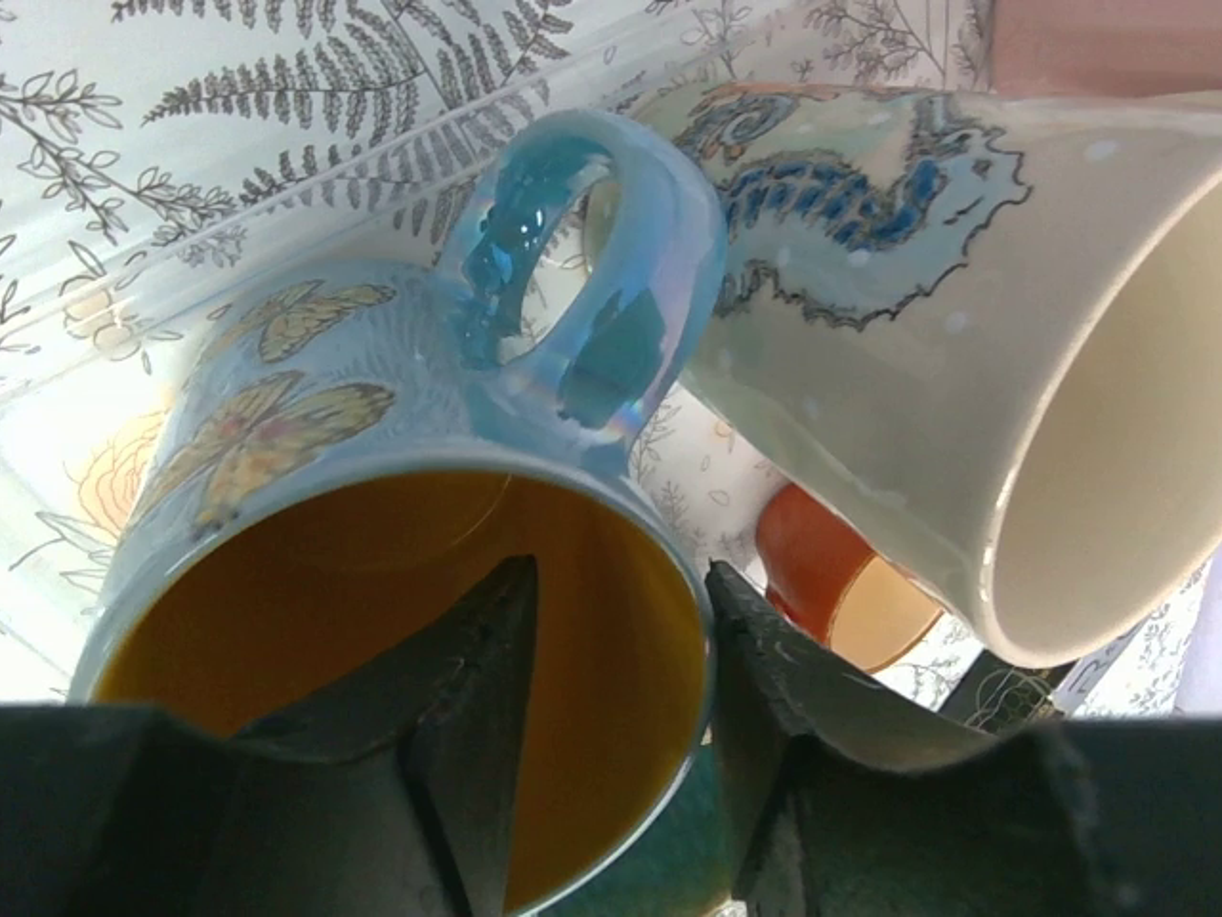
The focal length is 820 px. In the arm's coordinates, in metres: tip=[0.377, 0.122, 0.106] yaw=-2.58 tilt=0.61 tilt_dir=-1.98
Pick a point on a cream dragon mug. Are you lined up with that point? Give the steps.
Cream dragon mug: at (1035, 325)
Where the gripper would land if it went straight down: (614, 570)
Gap right in the image ≈ 0.036 m
Gap up in the image ≈ 0.055 m
Image right, in the arm's axes = (cos(yaw), sin(yaw)) = (cos(-2.58), sin(-2.58)) = (-0.846, -0.533)
Image up, in the arm's axes = (-sin(yaw), cos(yaw)) = (0.533, -0.846)
Move = gap right × image right + gap up × image up = 0.036 × (-0.846, -0.533) + 0.055 × (0.533, -0.846) = (-0.001, -0.066) m
New position = tip + move = (0.377, 0.122) + (-0.001, -0.066) = (0.376, 0.056) m
Length of the move = √((-0.001)² + (-0.066)²) = 0.066 m
Lined up (within 0.02 m)? 0.066 ≥ 0.02, so no
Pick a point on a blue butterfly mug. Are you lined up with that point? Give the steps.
Blue butterfly mug: at (329, 402)
Where the gripper would land if it went straight down: (614, 570)
Gap right in the image ≈ -0.041 m
Gap up in the image ≈ 0.041 m
Image right, in the arm's axes = (cos(yaw), sin(yaw)) = (cos(-2.58), sin(-2.58)) = (-0.846, -0.533)
Image up, in the arm's axes = (-sin(yaw), cos(yaw)) = (0.533, -0.846)
Move = gap right × image right + gap up × image up = -0.041 × (-0.846, -0.533) + 0.041 × (0.533, -0.846) = (0.057, -0.013) m
New position = tip + move = (0.377, 0.122) + (0.057, -0.013) = (0.434, 0.109) m
Length of the move = √(0.057² + (-0.013)²) = 0.058 m
Lined up (within 0.02 m)? 0.058 ≥ 0.02, so no
